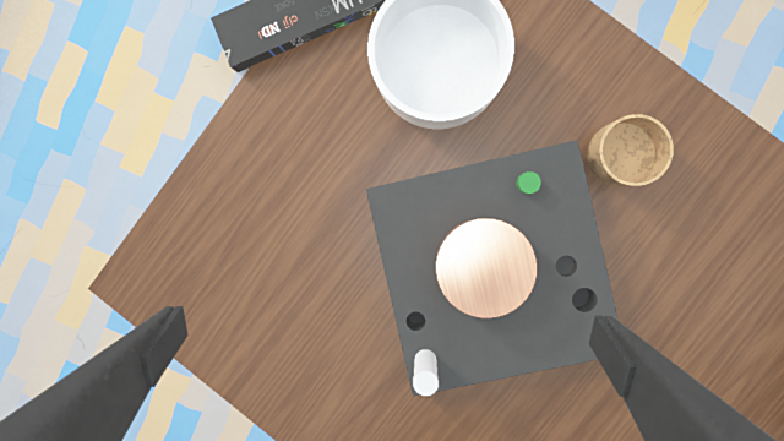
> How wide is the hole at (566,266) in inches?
0.4
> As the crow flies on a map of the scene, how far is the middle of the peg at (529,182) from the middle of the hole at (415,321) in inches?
3.7
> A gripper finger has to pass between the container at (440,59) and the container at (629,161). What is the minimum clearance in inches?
2.3
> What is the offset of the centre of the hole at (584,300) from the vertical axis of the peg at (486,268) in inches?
2.2
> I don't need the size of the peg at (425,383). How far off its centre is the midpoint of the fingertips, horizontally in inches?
2.0
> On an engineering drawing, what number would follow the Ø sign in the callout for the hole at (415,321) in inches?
0.4
